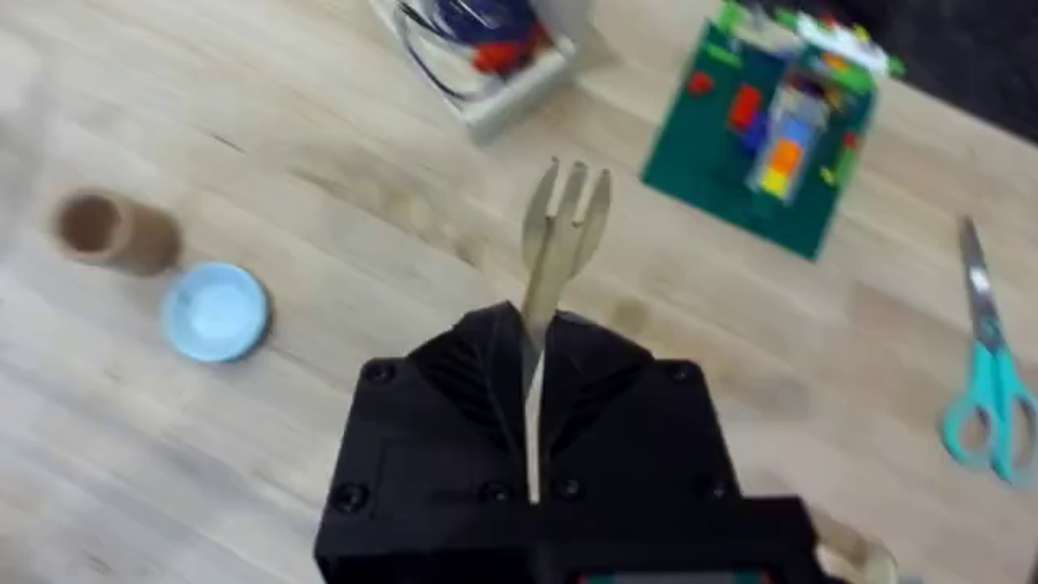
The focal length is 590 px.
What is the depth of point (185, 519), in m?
0.460
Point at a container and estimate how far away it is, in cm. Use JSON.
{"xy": [98, 229], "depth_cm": 46.3}
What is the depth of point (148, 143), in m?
0.501
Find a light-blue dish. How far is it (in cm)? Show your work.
Position in the image: (216, 313)
Endpoints: (161, 313), (270, 313)
Size in pixels = 270 − 161 = 109 px
Physical size ≈ 8.6 cm
Depth = focal length × physical size ÷ size in pixels = 590 × 8.6 ÷ 109 = 46.6 cm
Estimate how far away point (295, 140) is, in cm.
50.6
